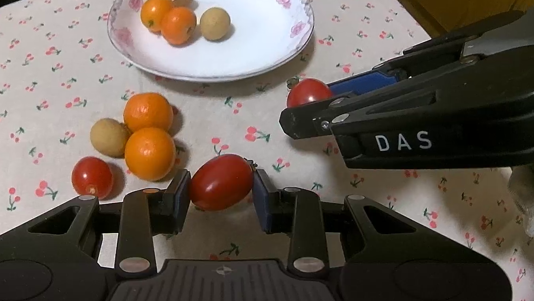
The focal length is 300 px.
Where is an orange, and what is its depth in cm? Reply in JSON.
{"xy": [150, 150], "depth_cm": 17.3}
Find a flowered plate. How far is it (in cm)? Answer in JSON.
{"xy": [271, 16], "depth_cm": 28.4}
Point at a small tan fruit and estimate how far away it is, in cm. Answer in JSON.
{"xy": [109, 134], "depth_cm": 18.4}
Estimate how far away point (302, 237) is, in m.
0.07
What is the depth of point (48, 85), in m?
0.23
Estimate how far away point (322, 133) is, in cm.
14.7
